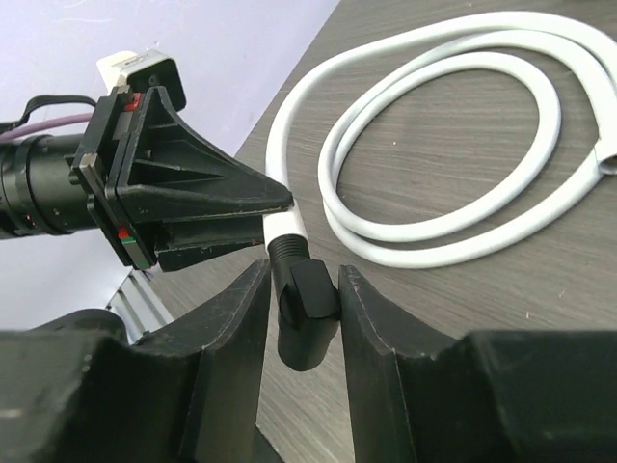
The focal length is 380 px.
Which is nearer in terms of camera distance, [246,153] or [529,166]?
[529,166]

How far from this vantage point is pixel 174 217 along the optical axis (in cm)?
18.9

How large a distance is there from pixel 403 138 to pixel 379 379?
0.338m

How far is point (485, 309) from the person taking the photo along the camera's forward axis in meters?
0.243

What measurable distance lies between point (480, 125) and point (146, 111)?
261mm

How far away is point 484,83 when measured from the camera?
0.339 m

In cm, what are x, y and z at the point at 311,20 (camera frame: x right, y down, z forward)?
(0.3, -38.2, 68.1)

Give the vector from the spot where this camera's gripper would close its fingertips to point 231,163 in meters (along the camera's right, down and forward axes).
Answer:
(-0.040, -0.055, 0.057)

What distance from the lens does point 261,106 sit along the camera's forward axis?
0.666m

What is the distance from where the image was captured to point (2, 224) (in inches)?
7.93

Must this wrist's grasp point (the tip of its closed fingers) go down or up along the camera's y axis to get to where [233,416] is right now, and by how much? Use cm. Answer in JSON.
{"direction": "down", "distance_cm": 2.3}

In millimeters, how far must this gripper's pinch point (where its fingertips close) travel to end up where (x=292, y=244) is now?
32

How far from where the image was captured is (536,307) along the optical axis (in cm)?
22.5

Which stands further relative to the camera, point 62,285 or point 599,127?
point 62,285

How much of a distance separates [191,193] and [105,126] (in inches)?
2.40

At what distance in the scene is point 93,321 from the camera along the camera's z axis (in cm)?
30.5

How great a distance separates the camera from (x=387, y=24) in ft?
1.632

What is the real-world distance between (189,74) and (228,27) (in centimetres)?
10.2

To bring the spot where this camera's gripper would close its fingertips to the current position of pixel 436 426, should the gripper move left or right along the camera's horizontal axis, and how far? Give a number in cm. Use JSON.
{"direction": "right", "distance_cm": 1.8}

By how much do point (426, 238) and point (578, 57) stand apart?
170 millimetres

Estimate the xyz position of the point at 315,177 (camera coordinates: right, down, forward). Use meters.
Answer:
(0.007, -0.061, 0.429)

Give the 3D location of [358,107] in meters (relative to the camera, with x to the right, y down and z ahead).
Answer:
(0.053, -0.137, 0.417)

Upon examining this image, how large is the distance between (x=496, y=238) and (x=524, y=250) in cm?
1.9

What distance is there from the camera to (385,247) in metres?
0.316

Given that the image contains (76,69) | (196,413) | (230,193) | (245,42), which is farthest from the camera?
(245,42)

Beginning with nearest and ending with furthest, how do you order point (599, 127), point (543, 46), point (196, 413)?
point (196, 413) < point (599, 127) < point (543, 46)
